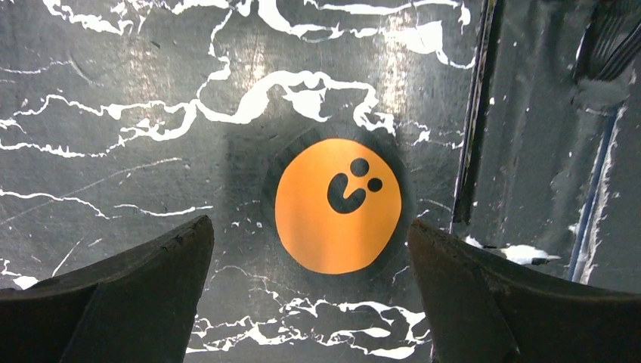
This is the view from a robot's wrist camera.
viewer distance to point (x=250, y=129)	16cm
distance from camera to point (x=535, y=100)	16cm
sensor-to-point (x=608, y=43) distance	14cm
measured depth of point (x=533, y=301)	6cm
